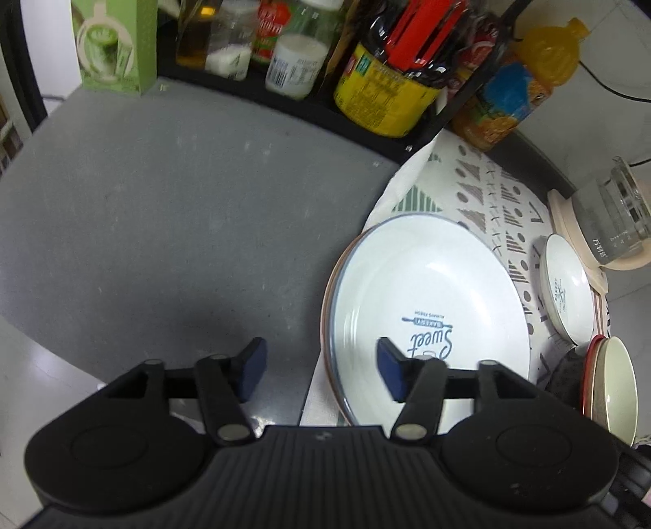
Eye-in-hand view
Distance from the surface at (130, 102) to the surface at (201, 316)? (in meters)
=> ~0.244 meters.
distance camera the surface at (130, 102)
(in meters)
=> ~0.236 meters.
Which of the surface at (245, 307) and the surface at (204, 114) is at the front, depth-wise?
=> The surface at (245, 307).
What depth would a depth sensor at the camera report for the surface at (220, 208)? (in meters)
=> ~0.233 meters.
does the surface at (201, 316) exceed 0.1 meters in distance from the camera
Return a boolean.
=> True
